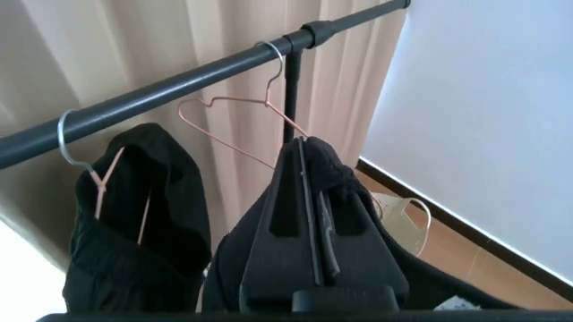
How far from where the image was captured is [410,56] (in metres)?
1.23

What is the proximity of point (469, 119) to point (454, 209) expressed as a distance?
52.6 centimetres

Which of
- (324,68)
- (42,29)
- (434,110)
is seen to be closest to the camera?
(42,29)

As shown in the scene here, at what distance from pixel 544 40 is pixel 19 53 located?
4.342 feet

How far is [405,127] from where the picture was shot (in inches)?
56.16

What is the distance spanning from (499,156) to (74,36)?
144.6 centimetres

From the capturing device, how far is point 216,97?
0.64 metres

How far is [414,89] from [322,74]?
0.61 m

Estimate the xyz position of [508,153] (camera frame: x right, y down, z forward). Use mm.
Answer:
(920, -20, 1176)

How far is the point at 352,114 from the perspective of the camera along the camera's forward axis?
1.29 m

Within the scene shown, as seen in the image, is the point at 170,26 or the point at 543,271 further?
the point at 543,271

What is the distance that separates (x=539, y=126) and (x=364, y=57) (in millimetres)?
689

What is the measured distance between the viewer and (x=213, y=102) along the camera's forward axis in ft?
2.09

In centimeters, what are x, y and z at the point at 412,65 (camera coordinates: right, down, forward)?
(55.5, -40.0, 124.6)

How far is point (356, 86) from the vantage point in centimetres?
117.3

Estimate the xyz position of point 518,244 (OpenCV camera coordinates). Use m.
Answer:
(1.110, 0.408, 1.349)

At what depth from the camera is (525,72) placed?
999 mm

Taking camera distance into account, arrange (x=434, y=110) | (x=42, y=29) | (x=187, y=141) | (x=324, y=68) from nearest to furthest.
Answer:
1. (x=42, y=29)
2. (x=187, y=141)
3. (x=324, y=68)
4. (x=434, y=110)

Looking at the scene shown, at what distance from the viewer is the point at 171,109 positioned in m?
0.57

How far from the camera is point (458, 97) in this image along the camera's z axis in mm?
1189

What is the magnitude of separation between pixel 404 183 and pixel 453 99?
0.56 meters

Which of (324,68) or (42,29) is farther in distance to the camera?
(324,68)
